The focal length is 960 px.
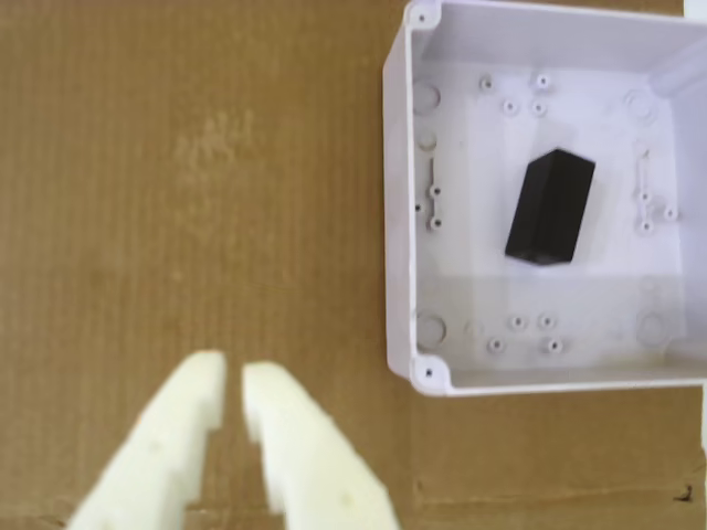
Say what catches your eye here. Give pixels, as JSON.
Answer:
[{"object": "small black block", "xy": [550, 209]}, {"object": "box", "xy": [401, 211]}]

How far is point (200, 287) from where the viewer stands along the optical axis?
0.27 meters

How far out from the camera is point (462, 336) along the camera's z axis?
0.906ft

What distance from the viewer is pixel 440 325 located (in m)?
0.28

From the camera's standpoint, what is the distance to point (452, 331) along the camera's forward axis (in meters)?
0.28

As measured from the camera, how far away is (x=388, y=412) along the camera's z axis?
27.6cm
